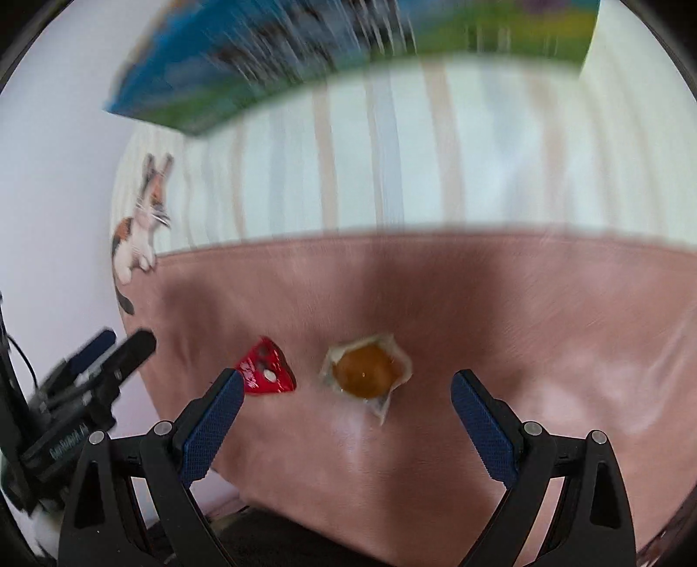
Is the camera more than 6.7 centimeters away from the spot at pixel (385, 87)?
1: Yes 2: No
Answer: 1
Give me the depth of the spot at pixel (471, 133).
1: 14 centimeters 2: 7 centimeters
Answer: 1
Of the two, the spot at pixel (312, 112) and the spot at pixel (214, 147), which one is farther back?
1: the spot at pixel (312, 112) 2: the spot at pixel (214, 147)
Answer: 2
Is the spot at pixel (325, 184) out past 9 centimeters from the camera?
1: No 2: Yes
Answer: 2
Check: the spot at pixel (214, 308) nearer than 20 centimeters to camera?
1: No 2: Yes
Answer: 1
